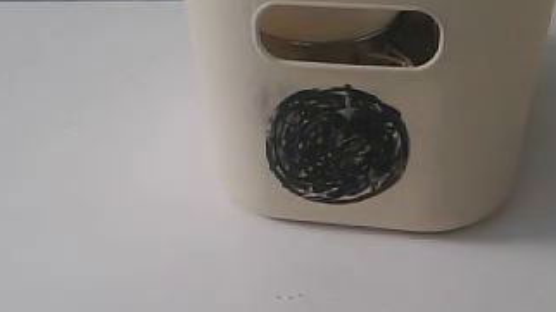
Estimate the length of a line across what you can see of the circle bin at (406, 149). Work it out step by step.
True size ≈ 15.1 cm
Edge pixels: (197, 67), (537, 67)
Size in pixels = 537 − 197 = 340 px
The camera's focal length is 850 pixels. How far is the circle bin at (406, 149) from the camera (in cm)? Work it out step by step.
Distance from the camera = focal length × true size ÷ size in pixels = 850 × 15.1 ÷ 340 = 37.8 cm
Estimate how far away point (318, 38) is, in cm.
38.4
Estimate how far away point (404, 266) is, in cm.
40.3
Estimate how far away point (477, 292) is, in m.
0.386
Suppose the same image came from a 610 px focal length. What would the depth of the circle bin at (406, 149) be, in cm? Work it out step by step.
Distance from the camera = focal length × true size ÷ size in pixels = 610 × 15.1 ÷ 340 = 27.1 cm
